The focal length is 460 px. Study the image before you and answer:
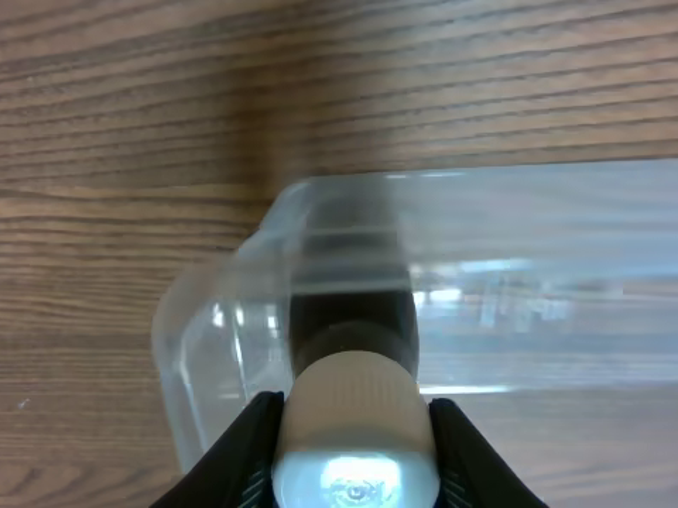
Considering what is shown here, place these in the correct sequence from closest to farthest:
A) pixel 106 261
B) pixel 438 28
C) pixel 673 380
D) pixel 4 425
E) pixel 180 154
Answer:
pixel 438 28
pixel 180 154
pixel 106 261
pixel 673 380
pixel 4 425

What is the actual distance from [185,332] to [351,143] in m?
0.115

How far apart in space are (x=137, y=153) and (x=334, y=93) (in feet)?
0.264

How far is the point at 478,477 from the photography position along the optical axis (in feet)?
0.204

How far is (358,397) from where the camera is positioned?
8.1 cm

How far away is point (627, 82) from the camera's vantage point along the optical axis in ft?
0.546

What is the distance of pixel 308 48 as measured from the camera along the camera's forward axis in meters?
0.165

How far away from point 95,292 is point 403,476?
182 millimetres

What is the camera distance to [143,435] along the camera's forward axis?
0.248 m

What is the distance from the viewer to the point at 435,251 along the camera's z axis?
0.198m

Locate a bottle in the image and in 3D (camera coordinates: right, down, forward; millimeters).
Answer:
[349,415], at (2, 27, 78)

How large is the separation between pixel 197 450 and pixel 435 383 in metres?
0.132

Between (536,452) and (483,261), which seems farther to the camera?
(536,452)

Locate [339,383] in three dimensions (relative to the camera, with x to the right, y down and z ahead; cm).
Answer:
(0.0, 2.4, 8.4)

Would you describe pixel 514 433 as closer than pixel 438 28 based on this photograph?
No

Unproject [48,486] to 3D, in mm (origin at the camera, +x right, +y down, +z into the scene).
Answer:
(-167, 134, 267)

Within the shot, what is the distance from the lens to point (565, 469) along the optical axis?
0.836 feet

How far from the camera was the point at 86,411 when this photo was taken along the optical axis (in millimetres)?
241
